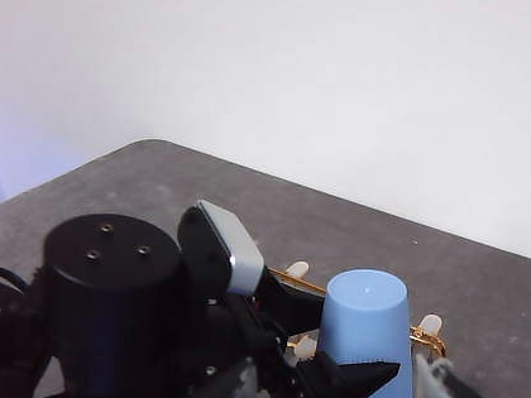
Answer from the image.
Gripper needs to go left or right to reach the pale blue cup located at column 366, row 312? right
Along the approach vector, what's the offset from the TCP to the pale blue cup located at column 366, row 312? approx. 7.8 inches
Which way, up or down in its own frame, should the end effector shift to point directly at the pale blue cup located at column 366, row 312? down
